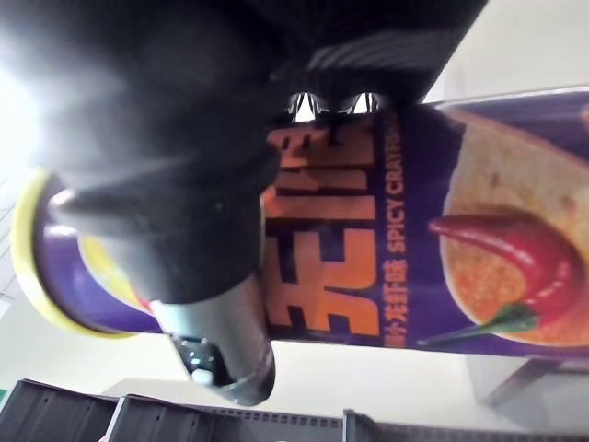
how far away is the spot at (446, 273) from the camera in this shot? 7.5 cm
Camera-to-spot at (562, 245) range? 6.7 cm
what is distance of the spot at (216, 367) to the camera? 7.8 cm
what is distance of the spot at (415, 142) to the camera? 7.7 cm
